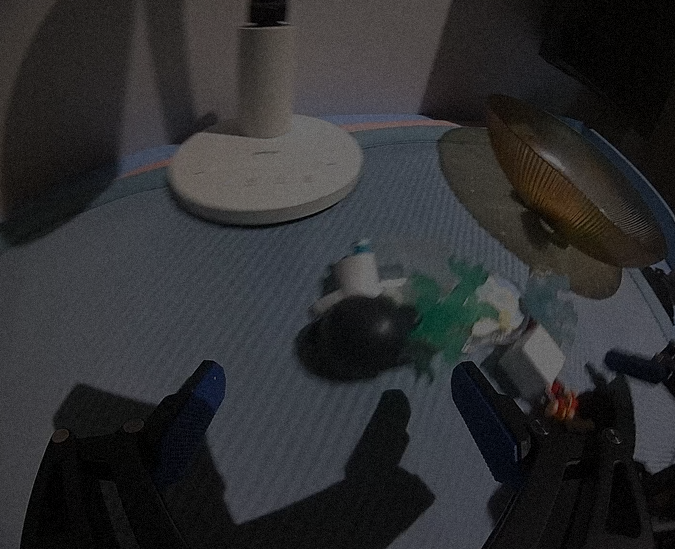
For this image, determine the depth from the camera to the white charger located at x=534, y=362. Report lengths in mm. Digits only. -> 124
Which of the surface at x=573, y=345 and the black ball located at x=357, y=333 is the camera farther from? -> surface at x=573, y=345
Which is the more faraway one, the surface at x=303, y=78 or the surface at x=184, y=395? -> surface at x=303, y=78
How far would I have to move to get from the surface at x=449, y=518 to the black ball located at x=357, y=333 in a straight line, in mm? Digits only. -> 104
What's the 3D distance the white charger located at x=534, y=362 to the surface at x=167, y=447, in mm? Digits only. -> 162
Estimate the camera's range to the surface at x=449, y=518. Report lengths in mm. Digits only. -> 97
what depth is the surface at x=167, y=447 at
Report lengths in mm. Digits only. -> 60
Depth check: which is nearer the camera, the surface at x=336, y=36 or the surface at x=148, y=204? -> surface at x=148, y=204
